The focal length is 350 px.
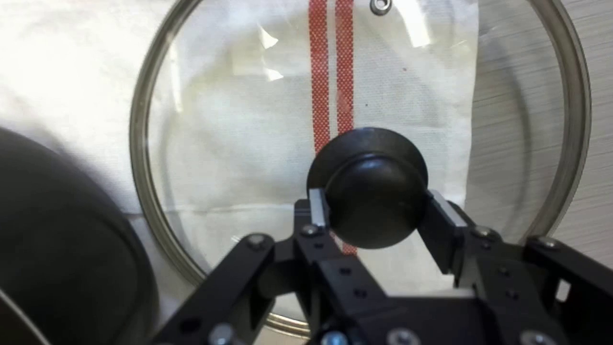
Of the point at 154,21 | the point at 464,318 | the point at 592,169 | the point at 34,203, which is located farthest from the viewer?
the point at 592,169

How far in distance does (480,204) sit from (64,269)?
0.797ft

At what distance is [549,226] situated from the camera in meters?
0.209

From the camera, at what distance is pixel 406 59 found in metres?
0.209

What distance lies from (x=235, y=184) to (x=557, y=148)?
212 millimetres

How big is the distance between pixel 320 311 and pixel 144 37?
0.182 meters

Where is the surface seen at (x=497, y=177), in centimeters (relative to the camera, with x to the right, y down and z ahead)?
(12.6, 0.2, 23.4)

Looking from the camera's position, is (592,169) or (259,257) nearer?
(259,257)

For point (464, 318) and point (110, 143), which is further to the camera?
point (110, 143)

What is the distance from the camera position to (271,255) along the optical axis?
112mm

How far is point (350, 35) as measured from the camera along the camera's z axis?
20.4cm

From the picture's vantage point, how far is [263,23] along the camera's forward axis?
202 mm

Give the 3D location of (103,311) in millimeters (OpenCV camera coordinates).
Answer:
(-101, 68, 173)

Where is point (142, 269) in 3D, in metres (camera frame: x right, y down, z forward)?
(-0.102, 0.059, 0.217)

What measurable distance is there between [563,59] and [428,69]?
0.219 ft

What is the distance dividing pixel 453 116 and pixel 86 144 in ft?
0.749

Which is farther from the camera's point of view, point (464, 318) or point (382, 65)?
point (382, 65)

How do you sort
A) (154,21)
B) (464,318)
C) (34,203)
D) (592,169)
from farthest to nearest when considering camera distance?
(592,169) → (154,21) → (34,203) → (464,318)

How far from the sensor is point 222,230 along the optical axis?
23.8cm

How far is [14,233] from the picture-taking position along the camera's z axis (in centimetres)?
14.8

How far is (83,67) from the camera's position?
0.674 feet

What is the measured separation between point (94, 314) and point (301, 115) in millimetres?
150

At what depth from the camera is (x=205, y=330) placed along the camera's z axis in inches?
3.21
